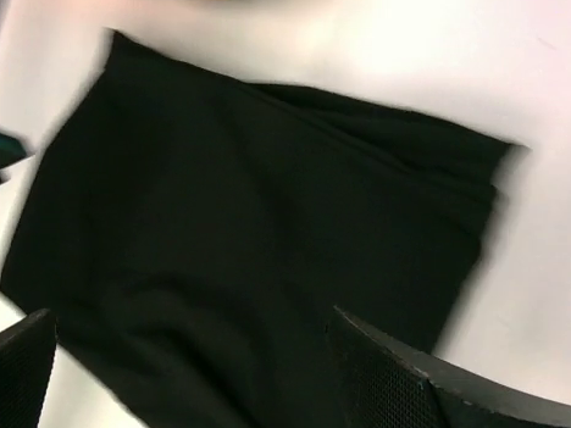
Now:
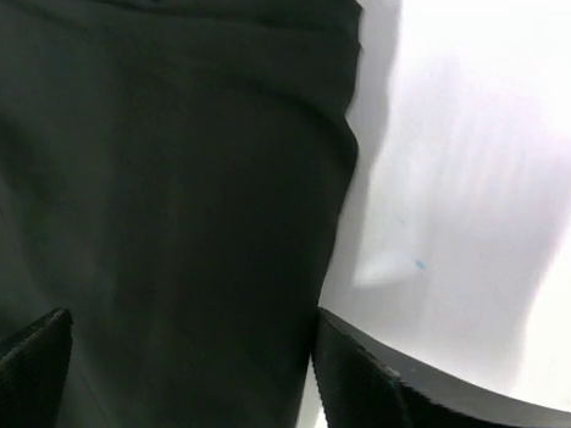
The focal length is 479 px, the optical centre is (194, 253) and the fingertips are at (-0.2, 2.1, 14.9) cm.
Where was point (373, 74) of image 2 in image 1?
[502, 228]
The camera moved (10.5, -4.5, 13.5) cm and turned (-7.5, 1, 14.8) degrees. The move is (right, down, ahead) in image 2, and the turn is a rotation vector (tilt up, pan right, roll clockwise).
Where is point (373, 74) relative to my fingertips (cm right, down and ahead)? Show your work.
Match in image 1: (502, 228)
Lens distortion: small
With the camera's turn undone = (502, 228) rotated by (7.5, -1, -14.8) degrees = (473, 87)
Shift in x = 473 − 373 = 100 px
Pixels from centre = 473 − 194 = 279 px
Depth = (focal length × move right − pixels from centre × move ahead) ÷ shift = (479 × 10.5 − 279 × 13.5) ÷ 100 = (5029.5 − 3766.5) ÷ 100 = 1263 ÷ 100 = 12.6 cm
Right of the camera = (x − centre x) × depth ÷ focal length = (373 − 194) × 12.6 ÷ 479 = 4.7 cm
Down from the camera = (y − centre y) × depth ÷ focal length = (74 − 253) × 12.6 ÷ 479 = -4.7 cm
Offset = (right, down, depth) − fingertips = (4.7, -4.7, 12.6) − (-0.2, 2.1, 14.9) = (4.9, -6.8, -2.3) cm
Is that point where the fingertips would close? no
